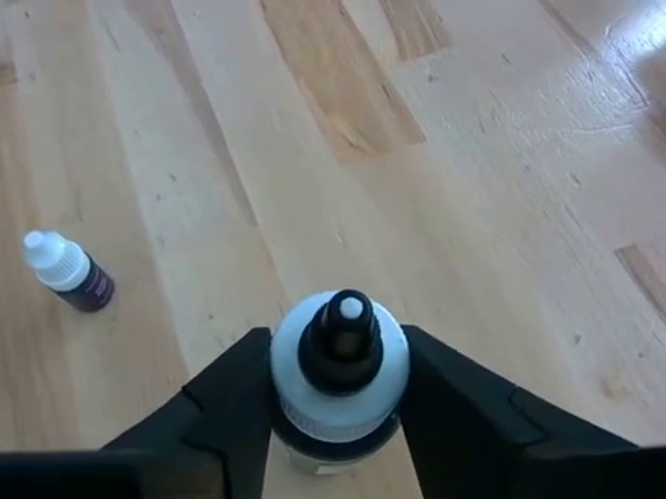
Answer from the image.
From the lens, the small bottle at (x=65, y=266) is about 170 millimetres away.
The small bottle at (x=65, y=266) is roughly 17 millimetres across.
